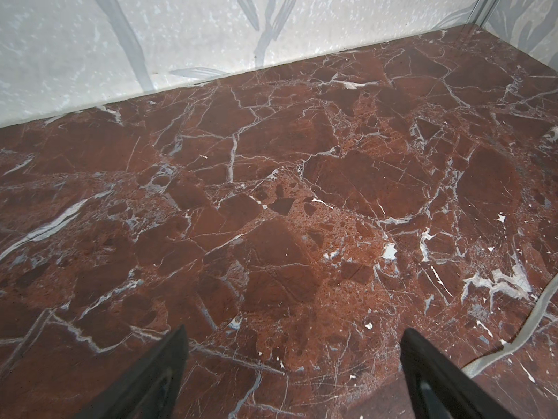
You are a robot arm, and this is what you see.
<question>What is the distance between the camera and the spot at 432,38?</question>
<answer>approximately 505 millimeters</answer>
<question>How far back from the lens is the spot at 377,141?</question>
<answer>approximately 338 millimeters</answer>
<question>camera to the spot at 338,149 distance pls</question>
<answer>approximately 330 millimeters</answer>
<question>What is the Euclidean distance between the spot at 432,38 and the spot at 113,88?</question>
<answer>approximately 648 millimeters</answer>
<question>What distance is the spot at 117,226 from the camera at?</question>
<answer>approximately 269 millimeters</answer>
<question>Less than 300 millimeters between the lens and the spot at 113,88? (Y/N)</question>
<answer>N</answer>
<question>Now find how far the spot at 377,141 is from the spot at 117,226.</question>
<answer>approximately 348 millimeters</answer>
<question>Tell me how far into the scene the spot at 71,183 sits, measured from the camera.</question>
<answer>approximately 299 millimeters</answer>
